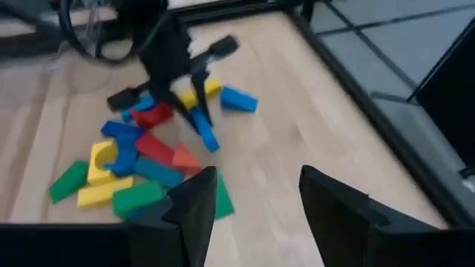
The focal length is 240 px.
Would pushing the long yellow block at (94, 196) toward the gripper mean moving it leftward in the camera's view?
no
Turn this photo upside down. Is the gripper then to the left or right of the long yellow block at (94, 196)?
left
